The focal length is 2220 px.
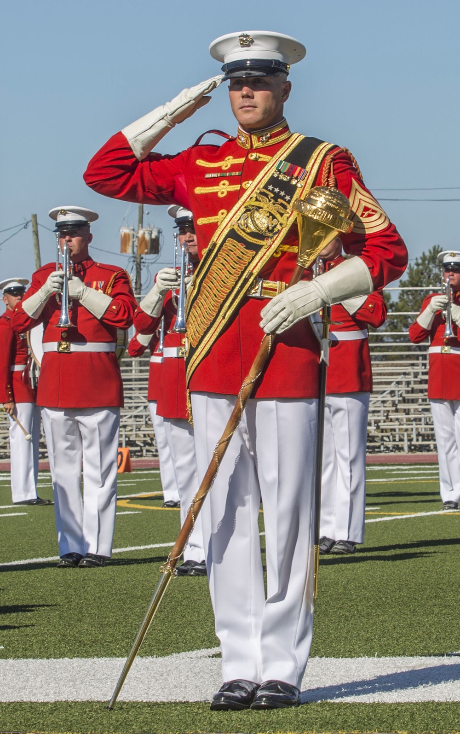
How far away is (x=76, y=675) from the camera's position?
7801mm

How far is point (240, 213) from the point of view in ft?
23.9

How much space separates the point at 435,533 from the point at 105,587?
210 inches

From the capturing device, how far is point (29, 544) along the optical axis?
53.9ft

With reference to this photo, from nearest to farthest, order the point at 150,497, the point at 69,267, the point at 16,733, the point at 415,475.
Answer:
the point at 16,733 → the point at 69,267 → the point at 150,497 → the point at 415,475

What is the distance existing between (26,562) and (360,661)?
256 inches

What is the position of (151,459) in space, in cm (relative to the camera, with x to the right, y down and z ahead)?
(-150, 177, 4239)

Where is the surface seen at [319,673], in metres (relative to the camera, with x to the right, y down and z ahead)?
(0.31, 1.08, 7.81)

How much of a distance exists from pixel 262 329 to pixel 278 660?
1.05 metres

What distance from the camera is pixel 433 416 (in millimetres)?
22152

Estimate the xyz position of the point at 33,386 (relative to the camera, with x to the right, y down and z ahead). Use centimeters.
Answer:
(-215, 21, 2433)

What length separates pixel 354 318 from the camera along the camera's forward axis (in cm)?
1530

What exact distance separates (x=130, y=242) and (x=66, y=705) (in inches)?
2865

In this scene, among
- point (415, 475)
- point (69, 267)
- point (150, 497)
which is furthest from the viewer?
point (415, 475)

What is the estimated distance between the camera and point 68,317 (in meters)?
13.9

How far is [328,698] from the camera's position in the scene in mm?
7074

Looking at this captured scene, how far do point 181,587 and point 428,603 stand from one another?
6.48 ft

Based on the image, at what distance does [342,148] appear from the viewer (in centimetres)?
737

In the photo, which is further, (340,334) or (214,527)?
(340,334)

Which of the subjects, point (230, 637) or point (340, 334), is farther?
point (340, 334)

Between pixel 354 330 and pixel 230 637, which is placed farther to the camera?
pixel 354 330

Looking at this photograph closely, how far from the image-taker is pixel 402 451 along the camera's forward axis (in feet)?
147

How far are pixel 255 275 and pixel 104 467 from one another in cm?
731
